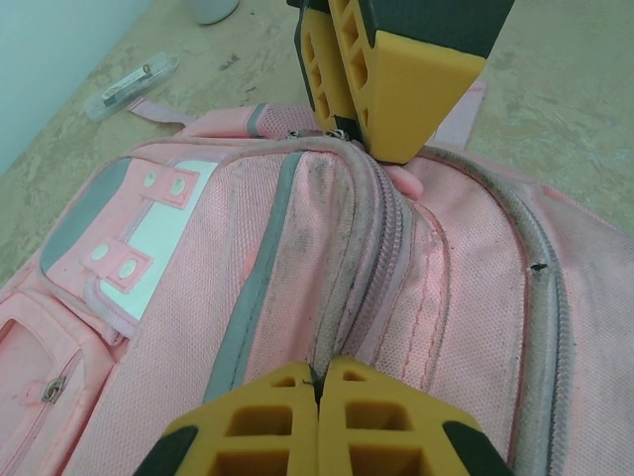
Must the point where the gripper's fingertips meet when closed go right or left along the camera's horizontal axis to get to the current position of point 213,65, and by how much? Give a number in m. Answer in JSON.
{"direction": "left", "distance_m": 0.126}

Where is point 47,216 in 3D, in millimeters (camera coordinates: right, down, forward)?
(-302, -21, 434)

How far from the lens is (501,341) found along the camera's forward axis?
0.309 ft

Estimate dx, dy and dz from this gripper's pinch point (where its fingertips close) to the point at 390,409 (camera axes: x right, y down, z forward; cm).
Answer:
(1.4, -0.2, -2.3)

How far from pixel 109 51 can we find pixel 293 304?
66.4 centimetres

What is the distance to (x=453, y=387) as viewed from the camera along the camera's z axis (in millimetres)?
94

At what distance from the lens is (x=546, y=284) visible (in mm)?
97

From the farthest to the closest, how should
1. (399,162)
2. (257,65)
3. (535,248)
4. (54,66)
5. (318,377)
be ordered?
1. (54,66)
2. (257,65)
3. (399,162)
4. (535,248)
5. (318,377)

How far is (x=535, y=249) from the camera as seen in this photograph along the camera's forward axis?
0.331 feet

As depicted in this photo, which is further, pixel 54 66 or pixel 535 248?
pixel 54 66

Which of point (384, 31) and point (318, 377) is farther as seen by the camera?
point (384, 31)

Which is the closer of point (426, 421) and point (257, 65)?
point (426, 421)

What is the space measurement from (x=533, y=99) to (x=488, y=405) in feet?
0.951

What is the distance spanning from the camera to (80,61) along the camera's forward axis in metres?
0.620

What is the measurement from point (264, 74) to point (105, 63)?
1.036 feet

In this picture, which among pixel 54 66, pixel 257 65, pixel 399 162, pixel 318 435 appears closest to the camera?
pixel 318 435

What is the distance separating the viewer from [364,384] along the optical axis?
0.251ft

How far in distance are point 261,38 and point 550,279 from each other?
478 millimetres

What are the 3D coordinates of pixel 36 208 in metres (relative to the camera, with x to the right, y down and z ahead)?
(-0.326, -0.032, 0.449)

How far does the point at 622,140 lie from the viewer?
262mm

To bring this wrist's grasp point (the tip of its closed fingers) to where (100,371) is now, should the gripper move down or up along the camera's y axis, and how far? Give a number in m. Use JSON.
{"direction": "down", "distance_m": 0.039}

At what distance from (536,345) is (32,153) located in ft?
2.059

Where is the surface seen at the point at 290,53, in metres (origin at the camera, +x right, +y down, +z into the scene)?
(-0.026, -0.210, 0.442)

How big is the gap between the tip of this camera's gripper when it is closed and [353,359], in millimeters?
11

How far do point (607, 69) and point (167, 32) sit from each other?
0.553 meters

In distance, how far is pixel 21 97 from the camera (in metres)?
0.559

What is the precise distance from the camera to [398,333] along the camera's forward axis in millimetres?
99
